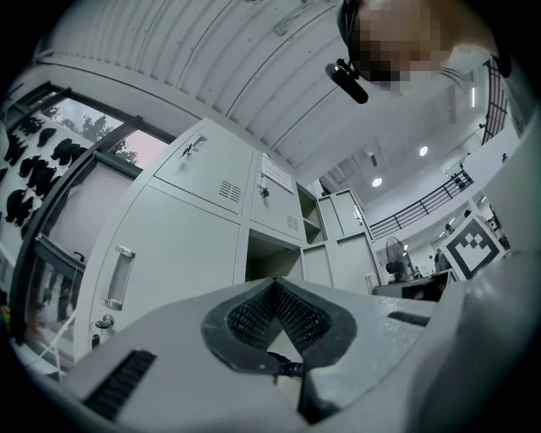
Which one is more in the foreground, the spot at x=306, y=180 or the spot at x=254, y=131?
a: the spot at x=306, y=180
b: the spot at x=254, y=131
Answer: b
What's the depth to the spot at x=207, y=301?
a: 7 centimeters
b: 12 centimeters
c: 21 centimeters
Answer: a
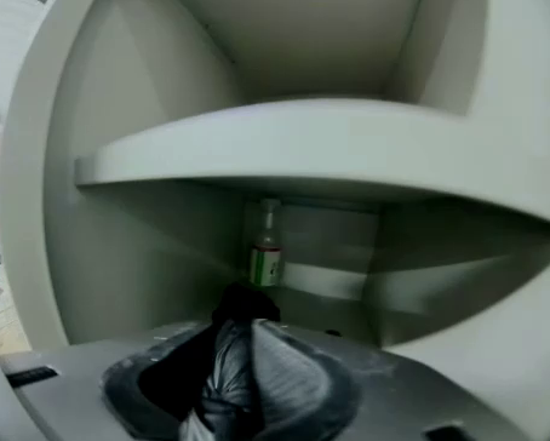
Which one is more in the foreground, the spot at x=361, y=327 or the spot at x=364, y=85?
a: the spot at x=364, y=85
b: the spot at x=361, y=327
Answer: b
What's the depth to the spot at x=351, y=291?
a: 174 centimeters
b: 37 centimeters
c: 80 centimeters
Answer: b
